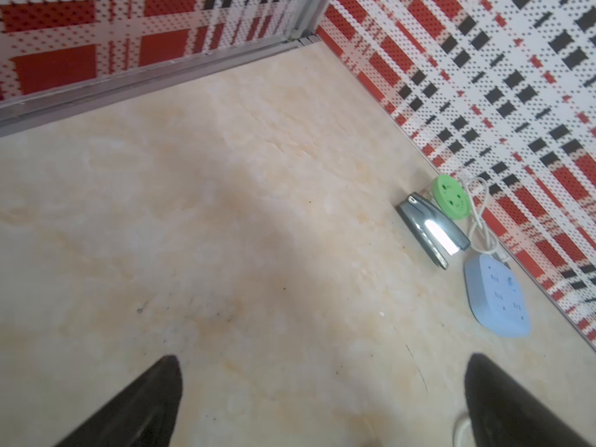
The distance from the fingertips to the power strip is 15.9 in.
